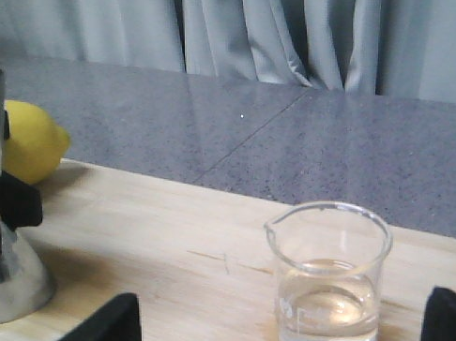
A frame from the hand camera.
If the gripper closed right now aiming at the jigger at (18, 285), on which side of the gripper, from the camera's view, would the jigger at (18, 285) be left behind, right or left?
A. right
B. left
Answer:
B.
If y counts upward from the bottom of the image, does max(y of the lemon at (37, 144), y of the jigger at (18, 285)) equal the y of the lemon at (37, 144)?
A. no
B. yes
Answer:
B.
